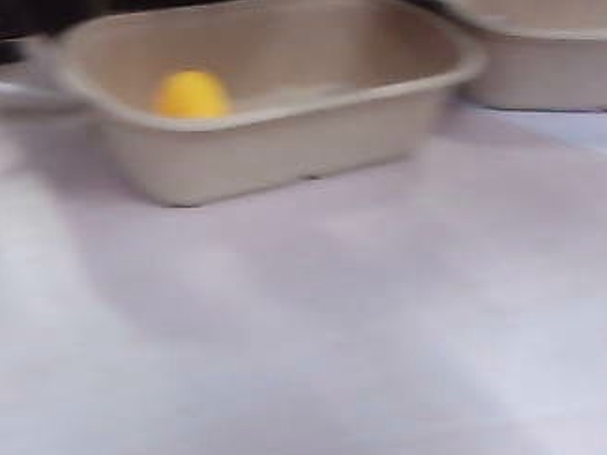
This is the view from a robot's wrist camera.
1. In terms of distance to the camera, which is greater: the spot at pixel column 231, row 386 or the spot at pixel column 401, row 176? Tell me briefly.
The spot at pixel column 401, row 176, it's more distant.
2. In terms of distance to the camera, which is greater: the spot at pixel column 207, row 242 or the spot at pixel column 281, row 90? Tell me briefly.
The spot at pixel column 281, row 90, it's more distant.
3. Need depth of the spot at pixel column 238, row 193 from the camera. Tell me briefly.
Estimated at 0.374 metres.
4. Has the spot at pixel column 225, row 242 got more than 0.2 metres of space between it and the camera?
yes
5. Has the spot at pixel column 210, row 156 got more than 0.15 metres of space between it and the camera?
yes
